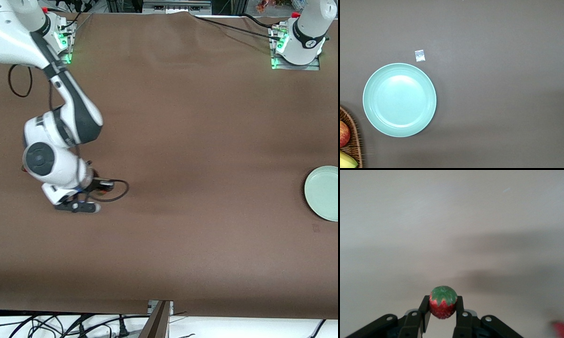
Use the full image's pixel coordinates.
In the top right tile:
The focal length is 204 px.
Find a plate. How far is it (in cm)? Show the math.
Pixel: (399, 100)
Endpoints: (362, 100), (436, 100)
Size in pixels = 436 - 362 = 74 px
Actual size ~ 19.9 cm
Distance from the camera = focal length * actual size / size in pixels = 204 * 19.9 / 74 = 54.9 cm
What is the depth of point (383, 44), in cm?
55.8
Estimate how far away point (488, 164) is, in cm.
56.3
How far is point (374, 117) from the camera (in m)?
0.556
